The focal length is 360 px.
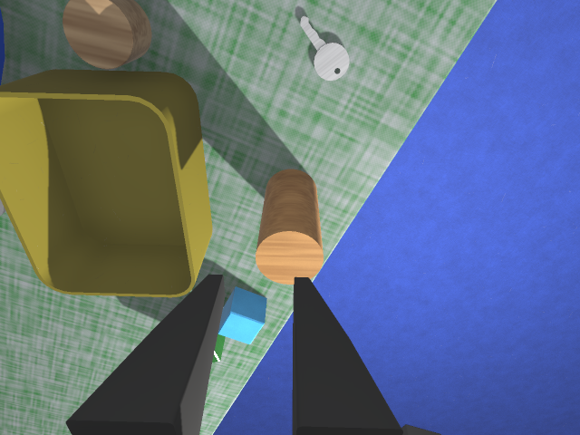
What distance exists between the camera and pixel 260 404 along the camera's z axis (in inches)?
81.67

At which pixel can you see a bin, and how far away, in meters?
(106, 180), 0.300 meters

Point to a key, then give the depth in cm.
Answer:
(326, 54), 24.5 cm

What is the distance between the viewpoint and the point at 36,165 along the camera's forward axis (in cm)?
26.6

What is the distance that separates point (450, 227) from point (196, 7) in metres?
1.363

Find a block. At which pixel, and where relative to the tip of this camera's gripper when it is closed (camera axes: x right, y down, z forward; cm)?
[243, 315], offset (-3.2, 6.5, 19.3)

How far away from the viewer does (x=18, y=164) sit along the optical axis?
248 millimetres

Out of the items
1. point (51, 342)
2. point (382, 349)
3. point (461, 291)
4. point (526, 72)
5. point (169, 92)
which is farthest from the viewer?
point (382, 349)

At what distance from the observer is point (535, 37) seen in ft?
3.410

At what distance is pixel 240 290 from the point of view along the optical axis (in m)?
0.363

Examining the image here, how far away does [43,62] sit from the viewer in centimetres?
25.4

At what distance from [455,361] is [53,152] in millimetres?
2021

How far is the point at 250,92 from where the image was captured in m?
0.263

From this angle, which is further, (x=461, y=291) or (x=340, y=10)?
(x=461, y=291)

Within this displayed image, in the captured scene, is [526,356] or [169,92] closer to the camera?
[169,92]

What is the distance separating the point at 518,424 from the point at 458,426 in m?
0.354

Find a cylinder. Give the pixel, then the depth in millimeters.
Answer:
[290, 228], 221 millimeters

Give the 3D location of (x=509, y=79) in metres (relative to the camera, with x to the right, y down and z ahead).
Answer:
(0.674, -0.424, 1.102)

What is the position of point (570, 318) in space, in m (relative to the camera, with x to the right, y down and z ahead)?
(1.293, 0.466, 1.655)

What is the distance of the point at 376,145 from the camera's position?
283mm

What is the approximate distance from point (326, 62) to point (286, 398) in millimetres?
2117
